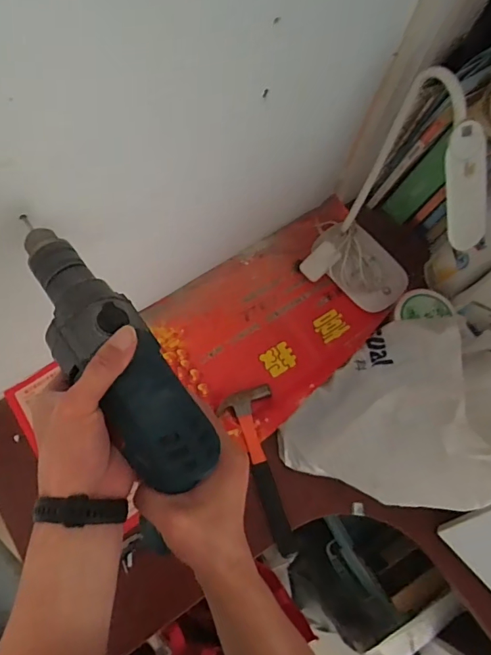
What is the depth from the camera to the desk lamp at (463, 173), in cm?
63.0
